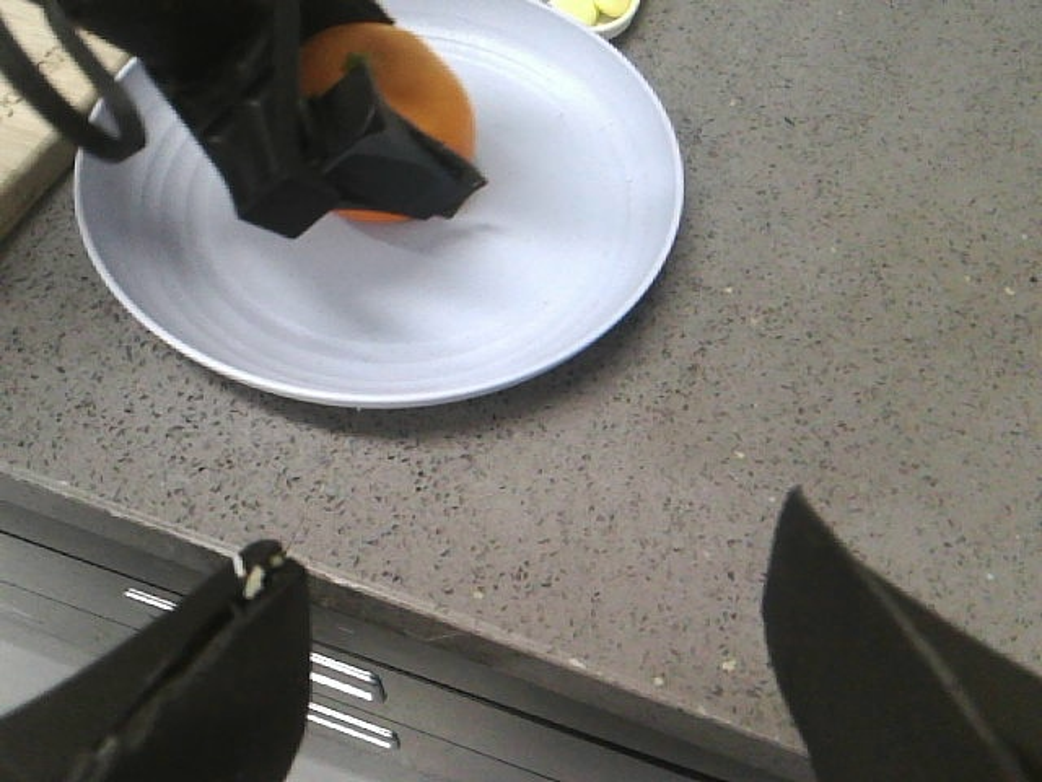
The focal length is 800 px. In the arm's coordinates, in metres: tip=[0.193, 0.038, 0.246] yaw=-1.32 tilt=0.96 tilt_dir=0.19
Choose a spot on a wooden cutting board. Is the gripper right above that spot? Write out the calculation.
Wooden cutting board: at (35, 153)
Where the gripper would land: (499, 755)
Error right in the image ≈ -0.182 m
Error up in the image ≈ 0.211 m
Image right, in the arm's axes = (cos(yaw), sin(yaw)) = (cos(-1.32), sin(-1.32)) = (0.248, -0.969)
Image up, in the arm's axes = (-sin(yaw), cos(yaw)) = (0.969, 0.248)
Move = error right · image right + error up · image up = -0.182 · (0.248, -0.969) + 0.211 · (0.969, 0.248) = (0.159, 0.229) m
Target = tip + move = (0.193, 0.038) + (0.159, 0.229) = (0.352, 0.267) m
Length of the move = √(0.159² + 0.229²) = 0.279 m
Lined up (within 0.02 m)? 0.279 ≥ 0.02, so no
